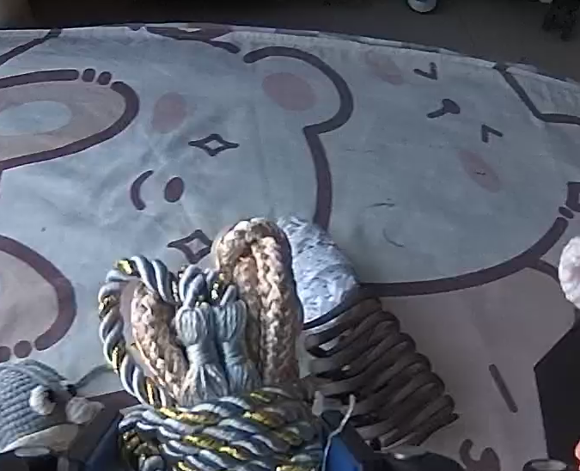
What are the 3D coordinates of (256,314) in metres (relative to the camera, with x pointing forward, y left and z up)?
(0.140, 0.007, -0.017)

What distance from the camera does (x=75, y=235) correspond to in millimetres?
428

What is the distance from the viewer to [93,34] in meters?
0.56

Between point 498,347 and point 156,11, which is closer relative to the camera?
point 498,347

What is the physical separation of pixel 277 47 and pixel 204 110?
0.11 meters

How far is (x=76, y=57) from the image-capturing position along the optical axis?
539 mm

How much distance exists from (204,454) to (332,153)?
1.338 feet

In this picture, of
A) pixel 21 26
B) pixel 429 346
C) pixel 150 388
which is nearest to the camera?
pixel 150 388

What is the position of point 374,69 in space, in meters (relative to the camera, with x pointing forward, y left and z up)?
(0.582, -0.080, 0.155)

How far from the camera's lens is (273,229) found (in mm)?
149

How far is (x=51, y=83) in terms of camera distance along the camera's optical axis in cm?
51.9

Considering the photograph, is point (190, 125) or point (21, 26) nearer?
point (190, 125)

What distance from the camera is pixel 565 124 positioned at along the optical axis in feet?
1.94

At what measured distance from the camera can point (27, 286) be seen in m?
0.40

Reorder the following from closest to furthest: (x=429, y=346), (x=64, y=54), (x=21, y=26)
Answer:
(x=429, y=346) → (x=64, y=54) → (x=21, y=26)

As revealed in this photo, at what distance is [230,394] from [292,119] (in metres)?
0.42

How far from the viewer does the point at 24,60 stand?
531mm

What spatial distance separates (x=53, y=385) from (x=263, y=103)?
0.31 meters

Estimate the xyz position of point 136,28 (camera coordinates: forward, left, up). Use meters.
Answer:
(0.569, 0.141, 0.197)

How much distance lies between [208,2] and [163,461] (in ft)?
2.81

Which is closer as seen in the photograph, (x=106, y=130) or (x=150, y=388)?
(x=150, y=388)

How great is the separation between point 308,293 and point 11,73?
34.3cm

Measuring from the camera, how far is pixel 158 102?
520 millimetres
